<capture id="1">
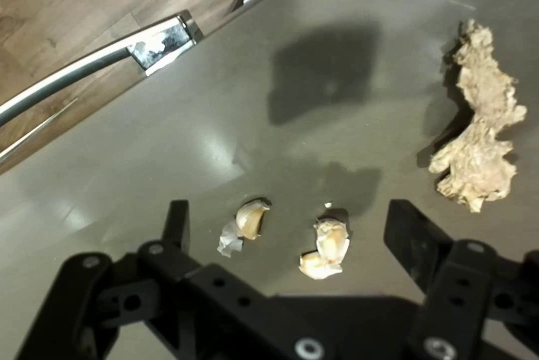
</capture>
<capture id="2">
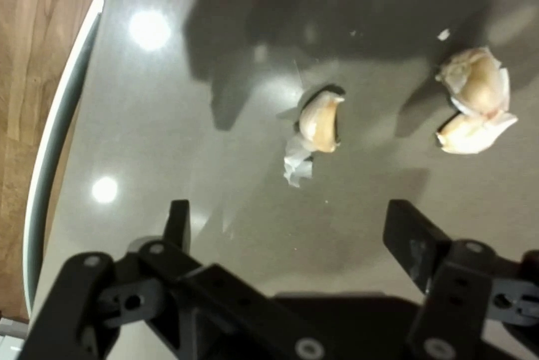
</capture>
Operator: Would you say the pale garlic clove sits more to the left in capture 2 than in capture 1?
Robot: No
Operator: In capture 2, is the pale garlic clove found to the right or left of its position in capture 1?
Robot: Right
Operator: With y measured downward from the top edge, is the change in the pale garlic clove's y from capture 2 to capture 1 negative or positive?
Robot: Positive
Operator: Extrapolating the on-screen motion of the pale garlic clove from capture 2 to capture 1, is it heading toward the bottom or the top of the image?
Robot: The bottom
